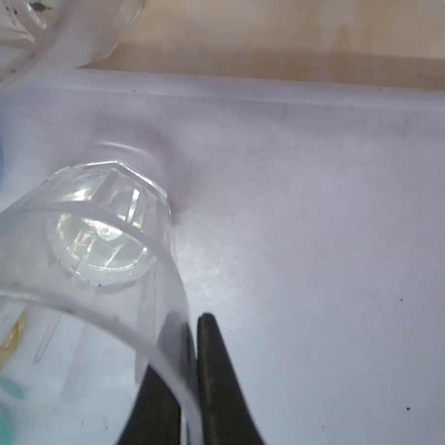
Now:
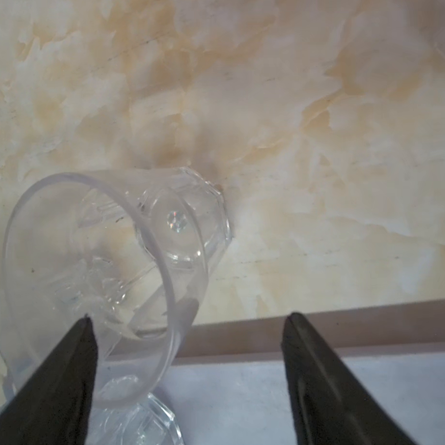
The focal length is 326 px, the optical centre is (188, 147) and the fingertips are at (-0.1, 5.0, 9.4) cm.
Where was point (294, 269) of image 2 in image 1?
[404, 1]
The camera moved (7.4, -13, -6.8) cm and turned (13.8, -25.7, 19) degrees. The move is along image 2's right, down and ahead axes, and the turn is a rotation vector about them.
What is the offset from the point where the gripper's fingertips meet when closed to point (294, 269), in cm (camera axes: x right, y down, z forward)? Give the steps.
Match in image 1: (404, 1)
Lens distortion: small
Corrected for the turn = (404, 1) rotated by (-13.8, 25.7, -19) degrees = (580, -68)
Shift in y = -68 - 269 = -337 px
Pixels from centre = -68 - 147 = -215 px
Depth = (focal length * move down - pixels from centre * move ahead) / shift = (326 * (-13) - (-215) * (-6.8)) / (-337) = (-4238 - 1462) / (-337) = -5700 / (-337) = 16.9 cm
Right of the camera ≈ 5.5 cm
Down from the camera ≈ 6.0 cm
From the fingertips = (right, down, depth) - fingertips = (5.5, 6.0, 16.9) - (-0.1, 5.0, 9.4) = (5.6, 1.0, 7.5) cm
Between the fingers? no
